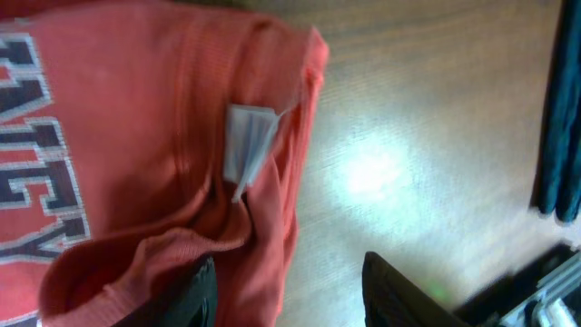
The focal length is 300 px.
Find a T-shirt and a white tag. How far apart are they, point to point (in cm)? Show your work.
T-shirt: pixel (125, 74), depth: about 15.4 cm
White tag: pixel (251, 121), depth: about 15.5 cm
Offset in the image plane: about 7.1 cm
Depth offset = 15.5 - 15.4 = 0.1 cm
Straight-line distance = sqrt(offset in the image plane^2 + depth offset^2) = sqrt(7.1^2 + 0.1^2) = 7.1 cm
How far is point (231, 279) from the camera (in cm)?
16.3
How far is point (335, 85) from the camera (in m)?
0.213
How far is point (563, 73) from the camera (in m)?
0.303
